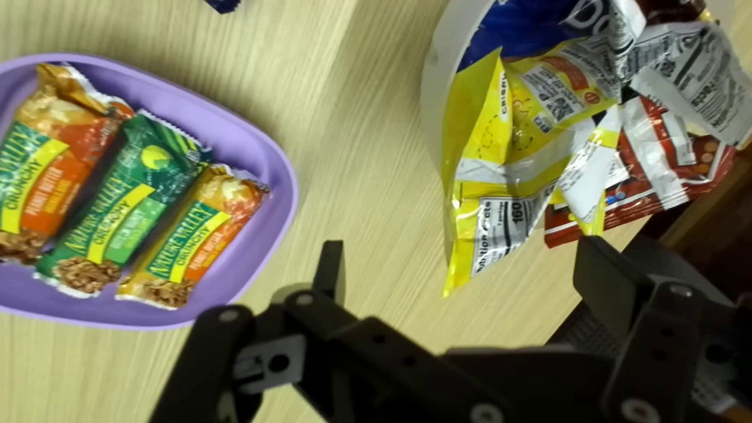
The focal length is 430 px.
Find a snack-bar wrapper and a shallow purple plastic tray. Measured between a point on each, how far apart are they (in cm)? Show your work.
Snack-bar wrapper: at (220, 204), depth ≈ 28.2 cm
Shallow purple plastic tray: at (247, 148), depth ≈ 29.1 cm
Offset across the image ≈ 4.1 cm
Depth offset = 29.1 - 28.2 = 0.9 cm
Straight-line distance = √(offset across the image² + depth offset²) = √(4.1² + 0.9²) = 4.2 cm
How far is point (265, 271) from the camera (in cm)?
36.9
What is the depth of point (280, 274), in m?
0.376
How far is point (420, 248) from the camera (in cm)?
41.9
